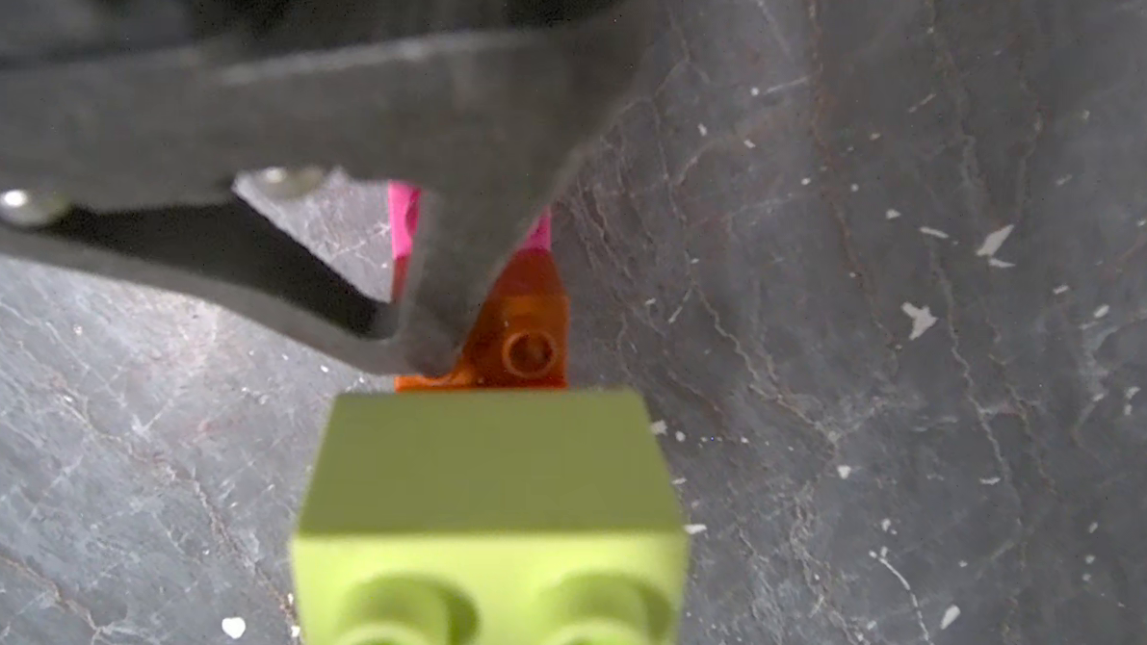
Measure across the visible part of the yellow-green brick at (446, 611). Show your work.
Actual span ≈ 3.6 cm
Edge pixels: (300, 614), (679, 608)
Span in the image = √((679 - 300)² + (614 - 608)²) = 379 px
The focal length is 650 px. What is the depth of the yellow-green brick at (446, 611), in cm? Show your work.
Distance = focal length · actual span / span in the image = 650 · 3.6 / 379 = 6.2 cm
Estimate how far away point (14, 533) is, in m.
0.167
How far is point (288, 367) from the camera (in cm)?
15.6
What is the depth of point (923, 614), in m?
0.210
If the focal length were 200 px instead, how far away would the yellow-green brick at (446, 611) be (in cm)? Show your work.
Distance = focal length · actual span / span in the image = 200 · 3.6 / 379 = 1.9 cm
